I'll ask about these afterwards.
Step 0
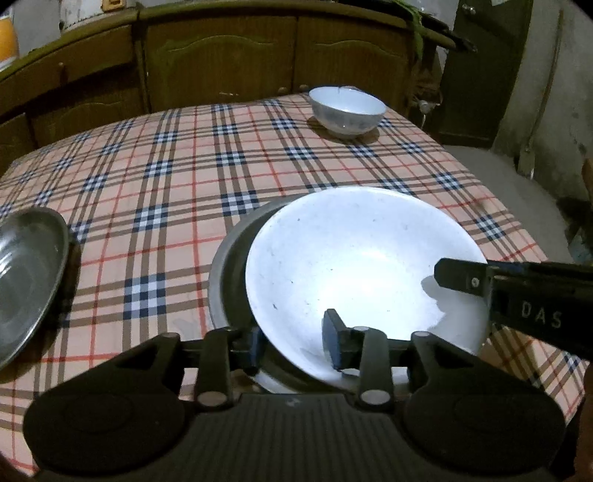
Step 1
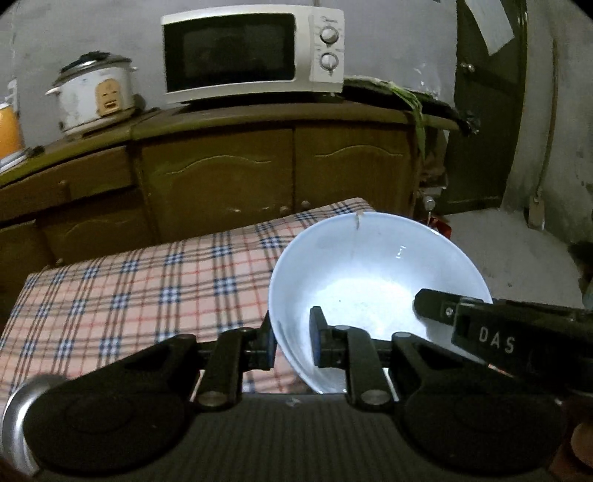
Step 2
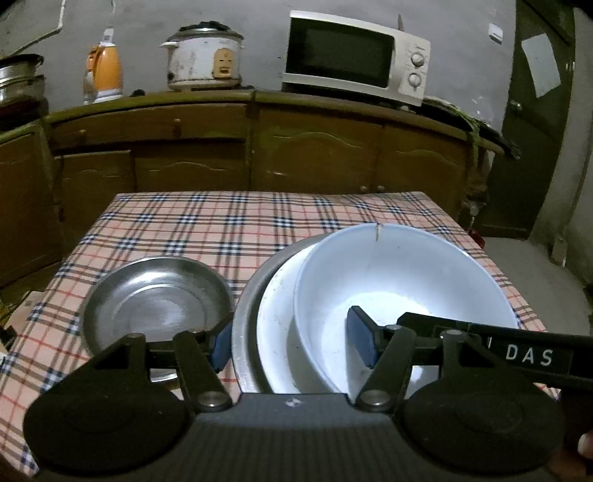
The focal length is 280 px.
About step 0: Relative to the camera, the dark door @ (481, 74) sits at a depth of 120.2 cm.
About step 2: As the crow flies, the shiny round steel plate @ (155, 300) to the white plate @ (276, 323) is 30.1 cm.
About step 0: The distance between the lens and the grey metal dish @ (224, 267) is 18.5 cm.
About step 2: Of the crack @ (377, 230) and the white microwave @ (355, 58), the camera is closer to the crack.
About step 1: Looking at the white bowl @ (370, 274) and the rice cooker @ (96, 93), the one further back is the rice cooker.
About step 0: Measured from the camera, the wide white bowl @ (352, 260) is 20.2 cm away.
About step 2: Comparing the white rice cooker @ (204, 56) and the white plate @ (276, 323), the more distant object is the white rice cooker.
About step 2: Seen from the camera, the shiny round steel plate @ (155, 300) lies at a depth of 35.7 cm.
